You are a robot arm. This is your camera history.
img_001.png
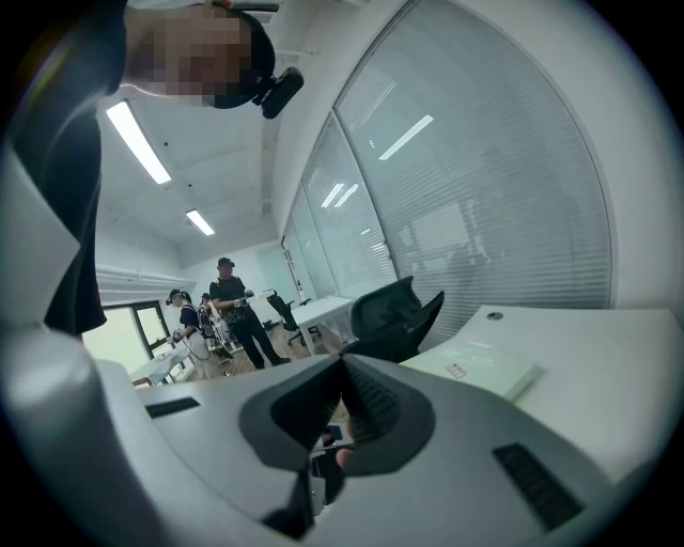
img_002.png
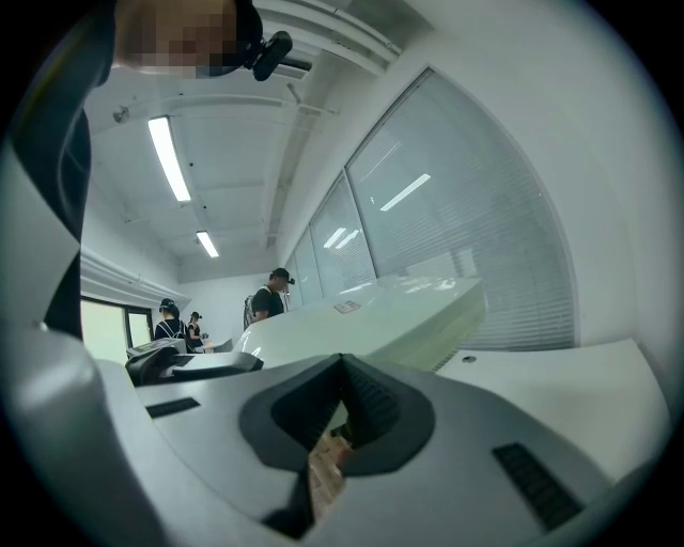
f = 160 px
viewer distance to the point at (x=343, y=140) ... 51 inches.
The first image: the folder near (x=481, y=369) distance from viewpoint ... 11 inches.
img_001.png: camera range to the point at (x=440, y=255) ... 29 inches.
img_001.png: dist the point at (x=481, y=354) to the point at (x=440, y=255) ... 21 inches.
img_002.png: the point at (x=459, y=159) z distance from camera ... 23 inches.
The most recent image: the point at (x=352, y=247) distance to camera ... 56 inches.
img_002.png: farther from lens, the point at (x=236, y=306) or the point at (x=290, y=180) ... The point at (x=236, y=306).
